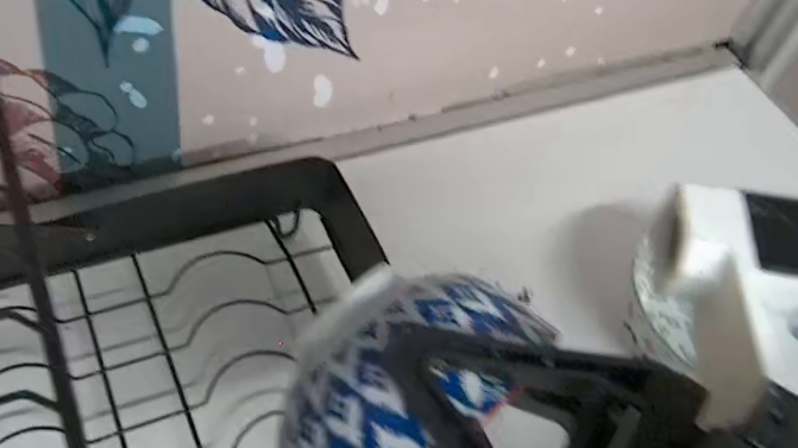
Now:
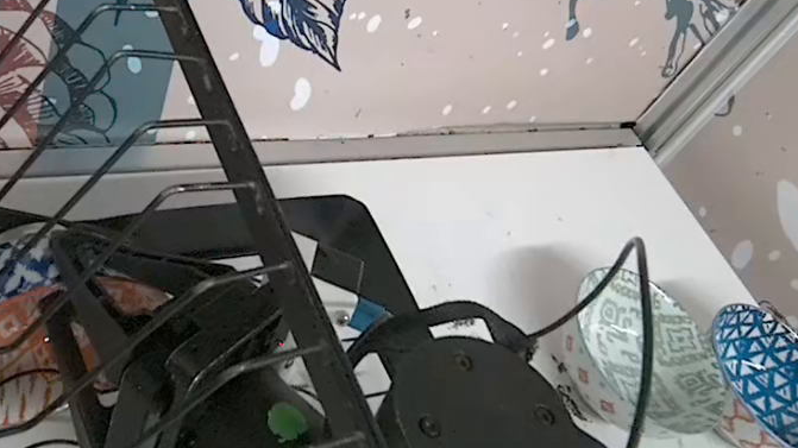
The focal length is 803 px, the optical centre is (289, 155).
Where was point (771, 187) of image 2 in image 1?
out of view
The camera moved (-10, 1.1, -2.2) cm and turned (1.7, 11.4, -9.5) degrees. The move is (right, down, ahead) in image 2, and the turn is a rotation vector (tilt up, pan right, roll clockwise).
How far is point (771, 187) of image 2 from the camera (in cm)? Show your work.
Same point in image 1: out of view, so can't triangulate
Depth ≈ 78.6 cm
